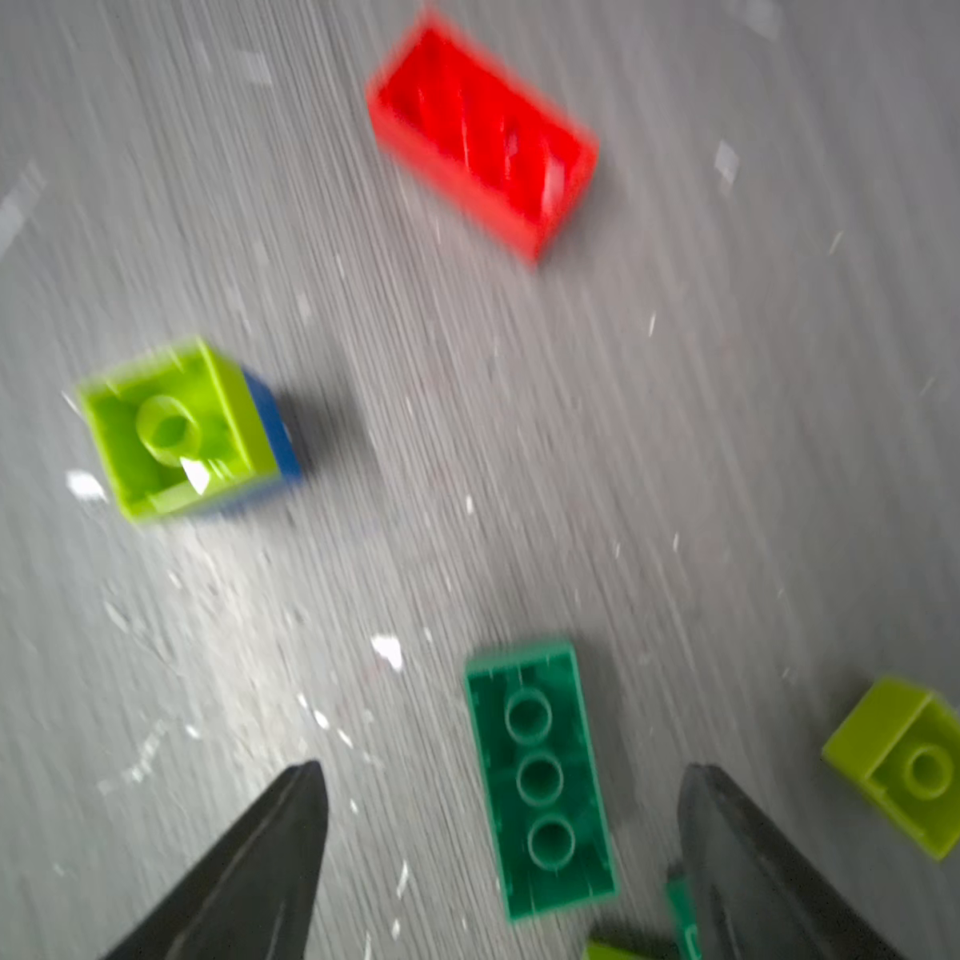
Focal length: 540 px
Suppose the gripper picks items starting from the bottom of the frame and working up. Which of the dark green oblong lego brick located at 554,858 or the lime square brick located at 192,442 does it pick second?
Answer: The lime square brick.
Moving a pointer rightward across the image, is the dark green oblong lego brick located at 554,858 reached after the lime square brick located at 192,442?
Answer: Yes.
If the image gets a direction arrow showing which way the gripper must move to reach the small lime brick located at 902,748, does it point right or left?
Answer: Right.
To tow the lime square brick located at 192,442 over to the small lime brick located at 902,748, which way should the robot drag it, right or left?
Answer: Right.
